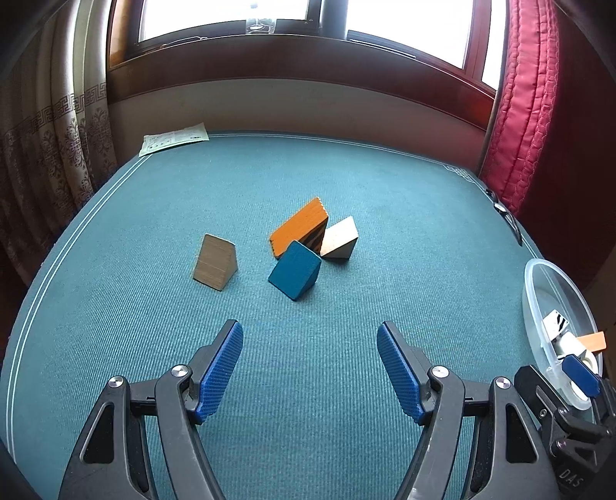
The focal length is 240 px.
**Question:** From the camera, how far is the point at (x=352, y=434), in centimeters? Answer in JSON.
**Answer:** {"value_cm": 11.5}

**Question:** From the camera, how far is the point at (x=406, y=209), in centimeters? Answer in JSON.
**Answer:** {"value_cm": 29.2}

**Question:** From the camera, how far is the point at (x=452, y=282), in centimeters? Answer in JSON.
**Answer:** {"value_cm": 21.3}

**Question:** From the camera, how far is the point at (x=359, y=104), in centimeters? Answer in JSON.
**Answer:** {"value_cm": 44.8}

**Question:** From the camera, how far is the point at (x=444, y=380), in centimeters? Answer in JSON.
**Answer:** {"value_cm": 6.6}

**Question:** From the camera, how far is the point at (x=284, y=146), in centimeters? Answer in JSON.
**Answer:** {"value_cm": 38.8}

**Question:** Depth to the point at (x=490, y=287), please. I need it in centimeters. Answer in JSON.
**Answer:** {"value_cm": 21.4}

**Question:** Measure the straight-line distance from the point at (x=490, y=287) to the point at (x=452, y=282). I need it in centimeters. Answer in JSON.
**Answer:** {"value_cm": 6.2}

